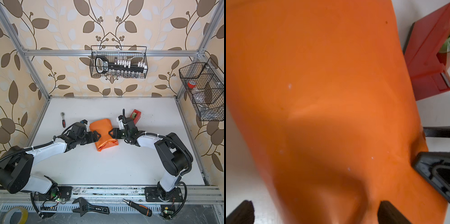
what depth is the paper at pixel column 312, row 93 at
about 83 mm
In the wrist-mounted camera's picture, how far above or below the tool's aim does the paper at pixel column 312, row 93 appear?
64 mm up
